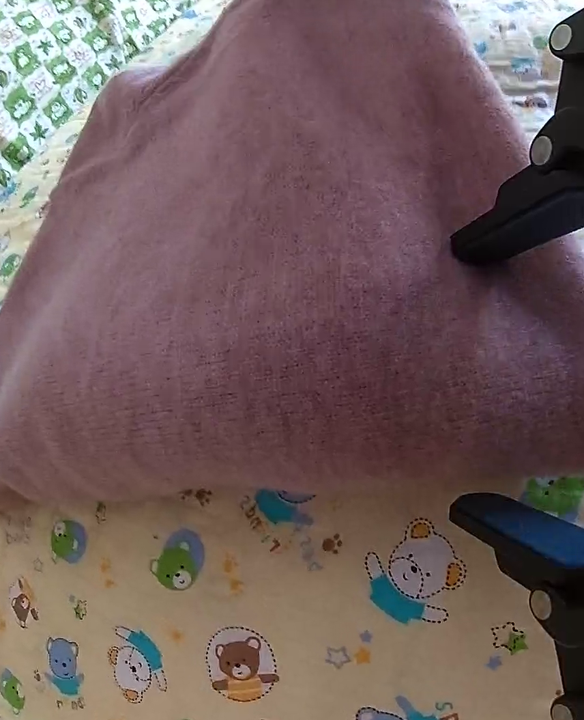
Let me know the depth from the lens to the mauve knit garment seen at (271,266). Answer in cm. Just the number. 12.1
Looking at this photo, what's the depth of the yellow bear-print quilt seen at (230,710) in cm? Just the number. 12.1
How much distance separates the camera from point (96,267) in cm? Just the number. 16.3
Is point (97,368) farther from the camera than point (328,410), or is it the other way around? point (97,368)
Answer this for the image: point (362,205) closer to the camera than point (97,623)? yes
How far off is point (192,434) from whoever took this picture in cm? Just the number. 11.6
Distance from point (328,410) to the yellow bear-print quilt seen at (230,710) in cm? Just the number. 13.0
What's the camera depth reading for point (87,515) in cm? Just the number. 18.5
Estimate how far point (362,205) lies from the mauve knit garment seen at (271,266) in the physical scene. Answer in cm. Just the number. 3.5
